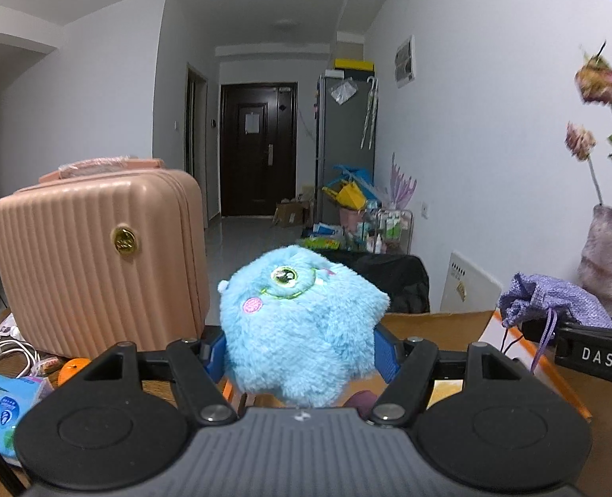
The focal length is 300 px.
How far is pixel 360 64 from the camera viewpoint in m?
2.526

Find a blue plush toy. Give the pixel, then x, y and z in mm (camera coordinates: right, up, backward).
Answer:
[301, 325], at (-2, -33, -125)

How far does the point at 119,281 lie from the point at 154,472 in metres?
0.270

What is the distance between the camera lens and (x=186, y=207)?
30.0 cm

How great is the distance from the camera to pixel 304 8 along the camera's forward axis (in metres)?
2.485

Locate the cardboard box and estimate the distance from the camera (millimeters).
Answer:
[432,325], 348 millimeters

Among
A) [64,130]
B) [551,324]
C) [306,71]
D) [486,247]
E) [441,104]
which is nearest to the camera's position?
[551,324]

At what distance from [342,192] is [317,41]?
8.543 feet

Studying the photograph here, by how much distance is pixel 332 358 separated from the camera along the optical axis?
12.3 cm

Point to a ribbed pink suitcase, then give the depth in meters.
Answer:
[99,262], 0.246 meters

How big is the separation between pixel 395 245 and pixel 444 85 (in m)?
1.051

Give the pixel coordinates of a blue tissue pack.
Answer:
(12, 409)

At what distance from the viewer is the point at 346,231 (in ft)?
8.536

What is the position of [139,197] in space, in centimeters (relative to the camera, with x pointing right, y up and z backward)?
(-14.9, 4.7, -23.3)

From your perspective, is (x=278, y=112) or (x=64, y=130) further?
(x=278, y=112)

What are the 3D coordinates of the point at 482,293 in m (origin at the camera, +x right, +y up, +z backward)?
(0.716, -0.179, -1.040)

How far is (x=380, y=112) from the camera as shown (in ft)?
8.079

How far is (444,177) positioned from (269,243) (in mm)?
2291

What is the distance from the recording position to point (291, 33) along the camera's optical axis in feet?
10.480

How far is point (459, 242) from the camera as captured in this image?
1266 mm

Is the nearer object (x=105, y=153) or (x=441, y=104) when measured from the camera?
(x=441, y=104)
